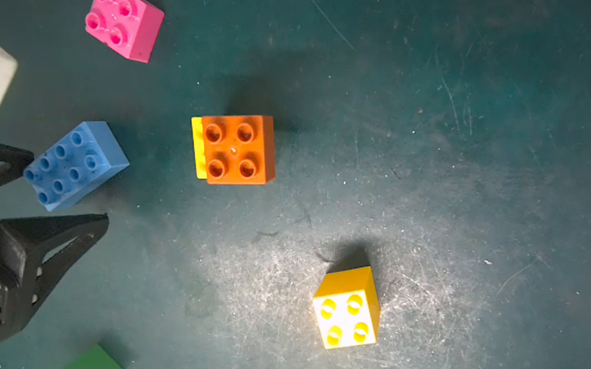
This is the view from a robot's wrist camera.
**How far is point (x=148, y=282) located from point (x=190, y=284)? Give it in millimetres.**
Roughly 36 mm

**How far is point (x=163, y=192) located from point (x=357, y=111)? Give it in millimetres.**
Roughly 145 mm

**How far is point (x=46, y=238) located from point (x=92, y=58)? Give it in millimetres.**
Roughly 123 mm

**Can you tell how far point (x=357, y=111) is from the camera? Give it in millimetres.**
Roughly 237 mm

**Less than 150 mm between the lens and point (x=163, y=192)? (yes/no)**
No

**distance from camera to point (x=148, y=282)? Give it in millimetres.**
Roughly 291 mm

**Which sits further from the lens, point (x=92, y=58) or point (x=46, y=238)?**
Point (x=92, y=58)

